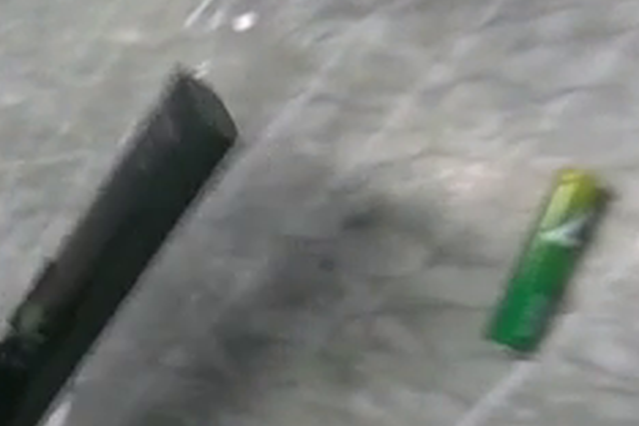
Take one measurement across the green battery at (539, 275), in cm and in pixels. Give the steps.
Actual size ~ 4.4 cm
Edges: (503, 348), (591, 172)
Apparent size = sqrt((591 - 503)**2 + (348 - 172)**2) = 197 px
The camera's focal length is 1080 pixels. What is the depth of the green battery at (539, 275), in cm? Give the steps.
Depth = focal length * actual size / apparent size = 1080 * 4.4 / 197 = 24.1 cm
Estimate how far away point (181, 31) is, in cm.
33.8
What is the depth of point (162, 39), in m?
0.343
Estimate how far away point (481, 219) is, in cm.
26.4
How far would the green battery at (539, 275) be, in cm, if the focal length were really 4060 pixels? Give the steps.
Depth = focal length * actual size / apparent size = 4060 * 4.4 / 197 = 90.7 cm
